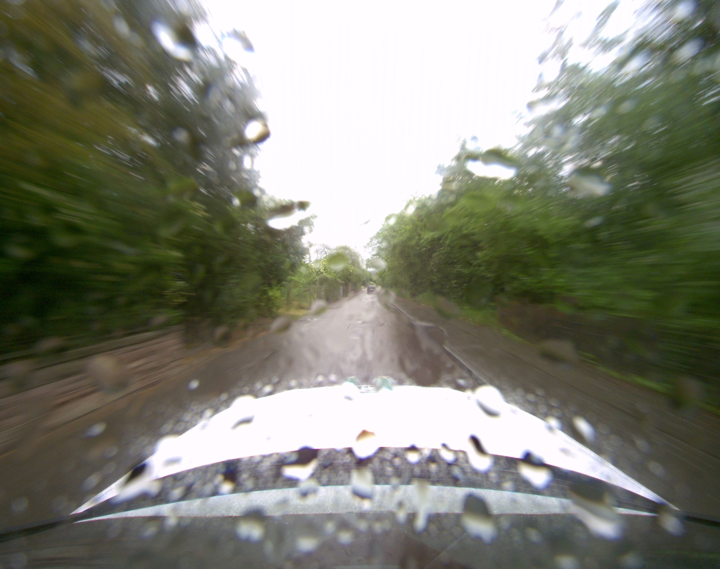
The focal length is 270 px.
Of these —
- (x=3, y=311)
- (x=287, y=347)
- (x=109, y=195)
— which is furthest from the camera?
(x=287, y=347)

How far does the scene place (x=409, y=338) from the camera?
739cm

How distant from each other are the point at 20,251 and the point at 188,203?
2.06 meters

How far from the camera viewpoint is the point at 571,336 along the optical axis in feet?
15.0

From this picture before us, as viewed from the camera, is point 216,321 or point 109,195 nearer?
point 109,195

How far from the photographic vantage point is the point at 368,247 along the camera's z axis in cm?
3384

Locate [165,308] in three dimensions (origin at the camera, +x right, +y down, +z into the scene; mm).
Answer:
(-3287, 420, 4445)

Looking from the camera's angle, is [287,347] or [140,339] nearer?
[140,339]

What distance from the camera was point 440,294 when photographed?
48.8 feet

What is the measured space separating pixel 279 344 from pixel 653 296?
691 cm

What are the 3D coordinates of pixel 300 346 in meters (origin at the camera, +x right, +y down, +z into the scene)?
(-1.60, 1.56, 6.64)

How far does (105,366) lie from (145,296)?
105 cm

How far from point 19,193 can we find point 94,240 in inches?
23.4

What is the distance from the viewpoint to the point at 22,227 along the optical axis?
237 cm

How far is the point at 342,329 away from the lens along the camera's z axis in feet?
29.9

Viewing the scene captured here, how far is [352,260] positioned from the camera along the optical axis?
189 ft

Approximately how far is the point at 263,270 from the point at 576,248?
396 inches

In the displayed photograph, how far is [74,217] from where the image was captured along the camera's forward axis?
265 centimetres

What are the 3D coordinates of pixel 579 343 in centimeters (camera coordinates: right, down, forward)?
(348, 97, 437)

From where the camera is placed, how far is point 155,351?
13.5 ft

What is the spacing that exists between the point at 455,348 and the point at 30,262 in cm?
608

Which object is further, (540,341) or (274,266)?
(274,266)

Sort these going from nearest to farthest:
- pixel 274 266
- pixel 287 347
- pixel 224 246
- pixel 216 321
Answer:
pixel 216 321, pixel 287 347, pixel 224 246, pixel 274 266
